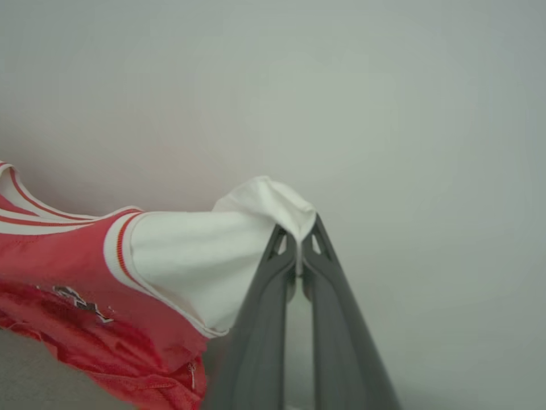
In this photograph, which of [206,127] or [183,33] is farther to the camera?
[206,127]

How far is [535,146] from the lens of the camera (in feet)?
0.594

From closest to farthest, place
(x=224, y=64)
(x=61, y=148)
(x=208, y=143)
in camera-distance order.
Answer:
(x=224, y=64)
(x=208, y=143)
(x=61, y=148)

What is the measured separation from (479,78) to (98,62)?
277mm

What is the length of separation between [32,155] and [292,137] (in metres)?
0.261

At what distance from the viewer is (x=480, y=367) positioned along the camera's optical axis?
1.024 ft

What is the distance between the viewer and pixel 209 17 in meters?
0.186

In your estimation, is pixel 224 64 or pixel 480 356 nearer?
pixel 224 64

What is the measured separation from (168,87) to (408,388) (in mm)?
454

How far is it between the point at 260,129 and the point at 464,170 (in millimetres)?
160

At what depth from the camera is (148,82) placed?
0.717 ft

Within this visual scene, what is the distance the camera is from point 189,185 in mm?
260

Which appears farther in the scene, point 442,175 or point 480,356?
point 480,356

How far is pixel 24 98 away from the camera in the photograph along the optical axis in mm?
250

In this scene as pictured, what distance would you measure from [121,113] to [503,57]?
0.282 m

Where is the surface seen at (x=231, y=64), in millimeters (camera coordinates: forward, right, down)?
(198, -30, -100)

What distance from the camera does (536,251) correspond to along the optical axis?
22.2 cm

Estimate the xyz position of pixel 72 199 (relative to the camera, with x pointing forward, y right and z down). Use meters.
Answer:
(0.300, -0.208, -0.006)

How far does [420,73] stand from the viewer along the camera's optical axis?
17.6cm

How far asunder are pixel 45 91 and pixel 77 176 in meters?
0.080

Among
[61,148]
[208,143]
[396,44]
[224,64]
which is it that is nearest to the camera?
[396,44]

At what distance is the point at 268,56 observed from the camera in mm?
190

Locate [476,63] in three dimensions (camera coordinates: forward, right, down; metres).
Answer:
(0.165, 0.131, -0.091)
